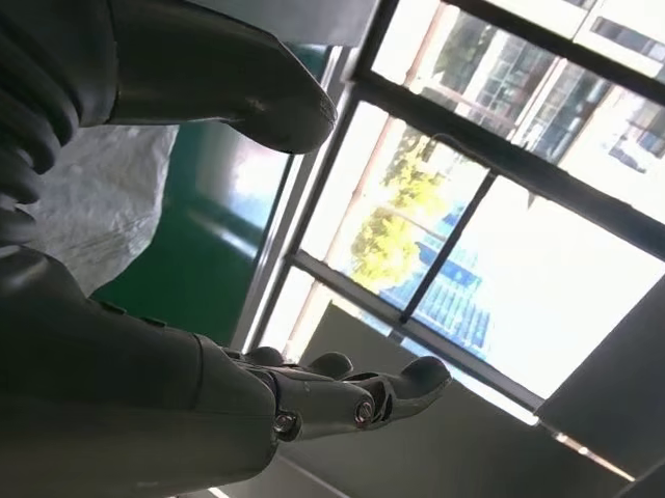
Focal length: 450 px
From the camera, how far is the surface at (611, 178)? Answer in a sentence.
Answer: As far as I can tell, the surface at (611, 178) is 1.53 metres from the camera.
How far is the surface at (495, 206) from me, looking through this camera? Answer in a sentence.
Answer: From the lens, the surface at (495, 206) is about 1.78 metres away.
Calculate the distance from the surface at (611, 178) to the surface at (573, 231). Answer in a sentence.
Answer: A straight line from the surface at (611, 178) to the surface at (573, 231) would be 0.23 metres long.
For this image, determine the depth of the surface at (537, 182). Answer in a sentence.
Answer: The surface at (537, 182) appears at a camera distance of 1.63 metres.
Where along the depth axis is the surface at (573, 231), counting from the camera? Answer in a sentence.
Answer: From where the picture was taken, the surface at (573, 231) is about 1.67 metres away.
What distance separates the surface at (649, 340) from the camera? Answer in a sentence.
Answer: Along the camera's viewing axis, the surface at (649, 340) is 1.47 metres out.
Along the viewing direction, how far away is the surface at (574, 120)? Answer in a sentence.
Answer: Looking through the camera, the surface at (574, 120) is about 1.54 metres away.
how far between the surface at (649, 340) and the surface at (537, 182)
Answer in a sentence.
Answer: In the real scene, the surface at (649, 340) and the surface at (537, 182) are separated by 0.65 metres, point to point.
